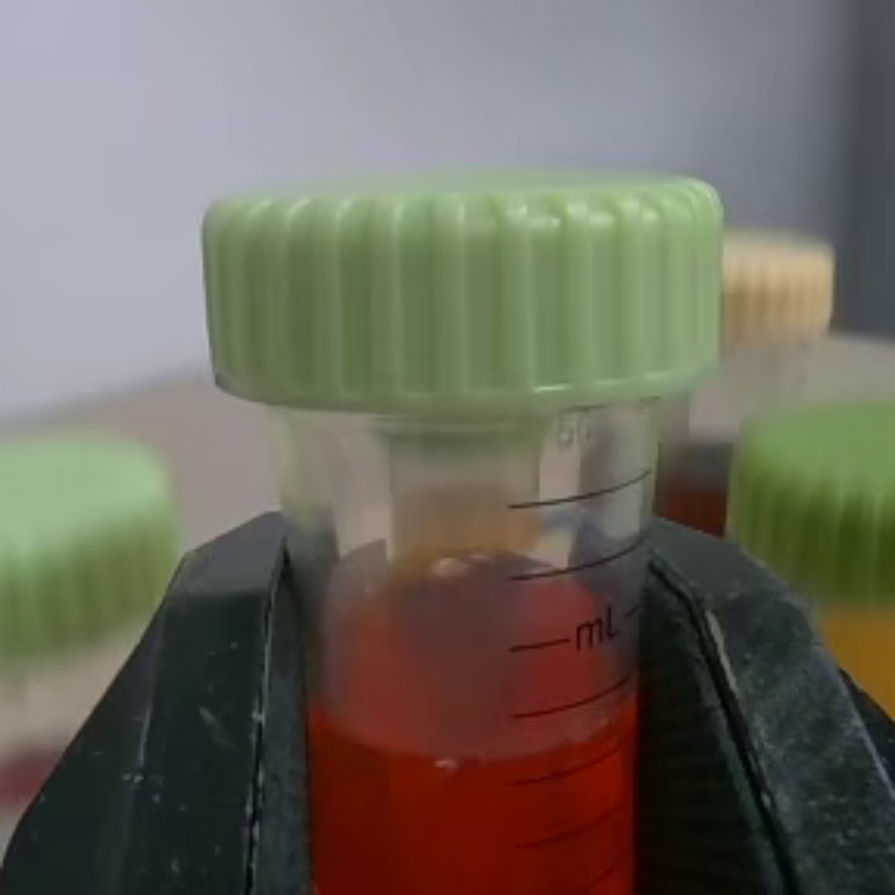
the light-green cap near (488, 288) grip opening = 1.3 centimeters.
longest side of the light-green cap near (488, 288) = 3.0 centimeters.
